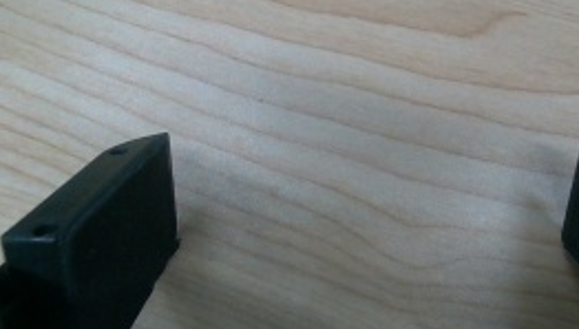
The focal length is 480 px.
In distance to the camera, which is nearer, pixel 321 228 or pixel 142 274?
pixel 142 274

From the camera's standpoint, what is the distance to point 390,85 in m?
0.117

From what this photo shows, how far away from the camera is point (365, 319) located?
97 millimetres

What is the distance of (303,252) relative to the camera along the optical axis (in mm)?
103

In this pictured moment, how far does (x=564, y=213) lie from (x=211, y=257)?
0.078 metres

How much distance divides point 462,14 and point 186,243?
0.091 m

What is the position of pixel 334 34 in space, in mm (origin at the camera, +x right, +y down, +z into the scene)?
(12, -34, 124)

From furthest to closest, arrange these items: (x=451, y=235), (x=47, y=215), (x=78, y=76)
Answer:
(x=78, y=76), (x=451, y=235), (x=47, y=215)

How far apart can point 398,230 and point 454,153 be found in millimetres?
23

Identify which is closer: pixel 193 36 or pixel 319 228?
pixel 319 228

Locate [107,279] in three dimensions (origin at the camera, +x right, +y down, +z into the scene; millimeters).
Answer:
(-25, 16, 70)

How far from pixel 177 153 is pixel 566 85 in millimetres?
97

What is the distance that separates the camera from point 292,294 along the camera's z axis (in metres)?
0.100

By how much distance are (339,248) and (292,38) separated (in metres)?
0.056

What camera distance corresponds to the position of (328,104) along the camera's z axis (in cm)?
11.6

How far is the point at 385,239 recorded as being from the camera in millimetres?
103

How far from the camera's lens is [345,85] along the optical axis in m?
0.118

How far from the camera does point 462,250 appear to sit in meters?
0.101

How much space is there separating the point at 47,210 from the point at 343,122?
6.8 centimetres

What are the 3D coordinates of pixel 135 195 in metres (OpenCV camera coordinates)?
(-0.024, 0.005, 0.078)

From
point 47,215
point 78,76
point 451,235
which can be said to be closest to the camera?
point 47,215

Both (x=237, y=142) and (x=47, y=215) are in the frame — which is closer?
(x=47, y=215)

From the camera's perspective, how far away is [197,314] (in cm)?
10.0
